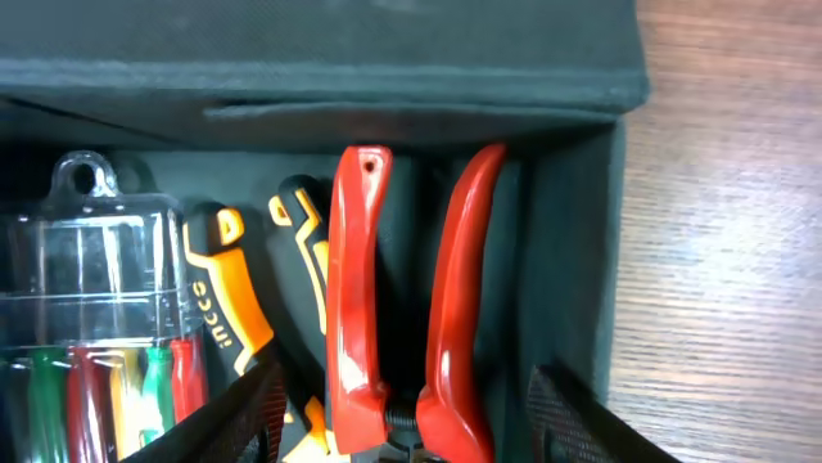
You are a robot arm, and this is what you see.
**Question:** how far sideways is the red pliers located at x=452, y=426 from the tool tip
**Answer:** 0.5 in right

**Question:** If we only count the gripper's forward direction, how far is the red pliers located at x=452, y=426 from the fingertips?
**Answer:** 0.2 in

